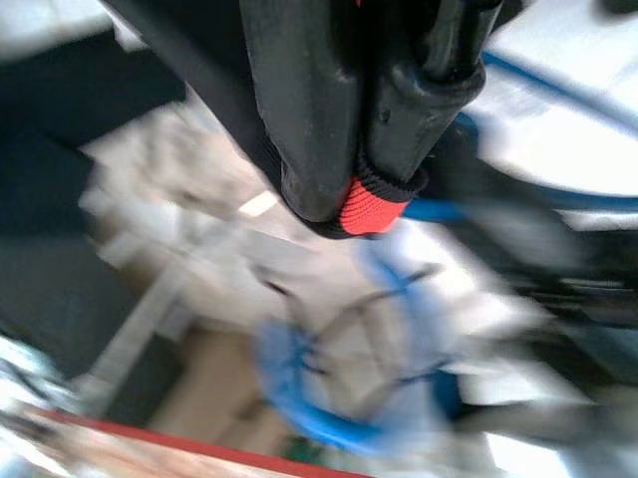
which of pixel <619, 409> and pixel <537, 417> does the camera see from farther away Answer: Pixel <537, 417>, it's more distant.
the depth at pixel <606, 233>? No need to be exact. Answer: About 200 millimeters from the camera.
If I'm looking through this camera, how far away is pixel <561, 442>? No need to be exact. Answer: About 213 millimeters from the camera.
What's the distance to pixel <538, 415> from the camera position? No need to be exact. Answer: The camera is 223 millimeters from pixel <538, 415>.
